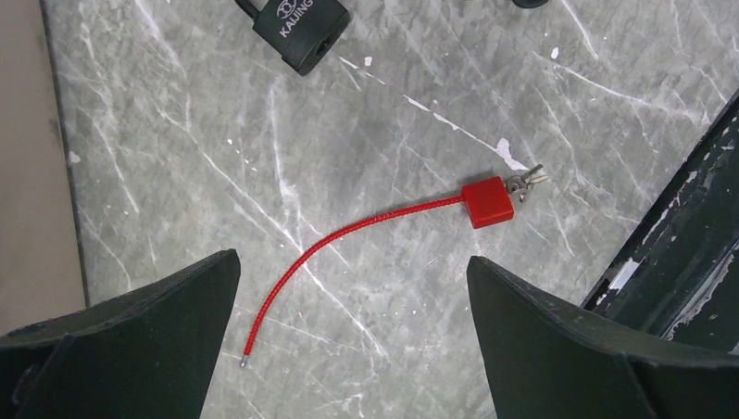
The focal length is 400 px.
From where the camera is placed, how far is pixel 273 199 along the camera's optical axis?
33.2 cm

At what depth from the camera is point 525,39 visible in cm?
30.5

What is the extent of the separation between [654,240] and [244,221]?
0.338 m

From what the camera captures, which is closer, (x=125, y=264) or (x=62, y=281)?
(x=62, y=281)

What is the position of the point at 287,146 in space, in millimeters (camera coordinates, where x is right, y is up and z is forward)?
(-66, 51, 325)

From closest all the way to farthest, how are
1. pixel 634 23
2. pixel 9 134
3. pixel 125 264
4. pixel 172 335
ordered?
pixel 172 335 → pixel 9 134 → pixel 634 23 → pixel 125 264

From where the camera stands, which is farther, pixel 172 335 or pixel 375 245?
pixel 375 245

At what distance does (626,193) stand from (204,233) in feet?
1.148

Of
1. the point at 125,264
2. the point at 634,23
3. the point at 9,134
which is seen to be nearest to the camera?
the point at 9,134

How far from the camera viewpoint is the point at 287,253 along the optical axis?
13.36 inches

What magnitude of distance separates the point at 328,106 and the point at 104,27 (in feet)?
0.620

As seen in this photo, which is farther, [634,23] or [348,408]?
[348,408]

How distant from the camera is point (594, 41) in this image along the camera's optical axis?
303mm

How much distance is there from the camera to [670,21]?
11.77 inches

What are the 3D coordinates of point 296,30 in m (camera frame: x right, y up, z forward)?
(-0.051, 0.127, 0.284)

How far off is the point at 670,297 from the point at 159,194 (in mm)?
436

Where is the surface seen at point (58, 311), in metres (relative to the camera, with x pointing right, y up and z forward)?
(-0.246, -0.080, 0.311)

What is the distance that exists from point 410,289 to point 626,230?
0.601ft

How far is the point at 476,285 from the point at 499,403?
39 mm

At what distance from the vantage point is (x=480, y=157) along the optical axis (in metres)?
0.320

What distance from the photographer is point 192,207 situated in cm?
33.6

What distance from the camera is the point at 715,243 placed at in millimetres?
321

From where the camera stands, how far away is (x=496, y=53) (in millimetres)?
308
